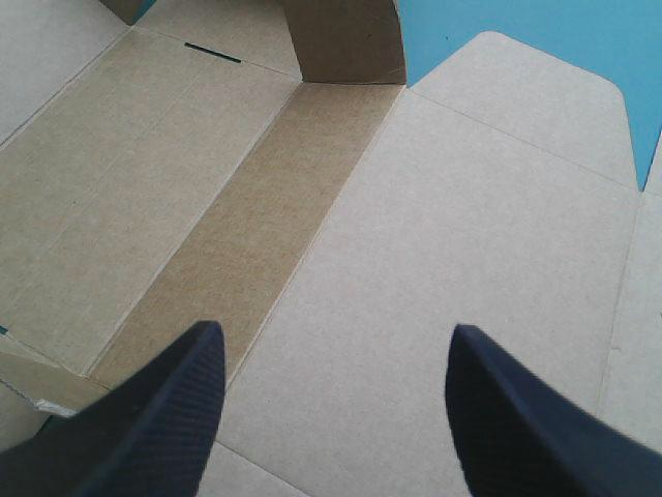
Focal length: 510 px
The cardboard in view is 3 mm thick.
[request] Distance from the spot at pixel (98, 134) to the point near (476, 227)? Answer in a sentence.
[reply] Going straight from the point near (476, 227) to the spot at pixel (98, 134) covers 11.8 inches.
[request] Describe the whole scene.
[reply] A brown and greyish cardboard box lies opened out, with its creases and flaps visible. Patches of a blue surface show behind it near the top. Two dark, blurry gripper fingers reach in from the bottom of the view.
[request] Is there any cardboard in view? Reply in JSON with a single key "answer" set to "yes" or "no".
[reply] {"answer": "yes"}
[request] Compared with the spot at pixel (216, 463), is the point near (476, 227) farther from the camera? Return a boolean.
[reply] True
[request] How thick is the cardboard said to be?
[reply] The cardboard is said to be 3 mm thick.
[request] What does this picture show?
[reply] It shows an opened-out cardboard box on a blue surface, with two dark gripper fingers at the bottom edge.
[request] How far apart, point to point, are the spot at pixel (576, 46) and the spot at pixel (452, 241)? Answer in a sentence.
[reply] The Euclidean distance from the spot at pixel (576, 46) to the spot at pixel (452, 241) measures 9.2 inches.
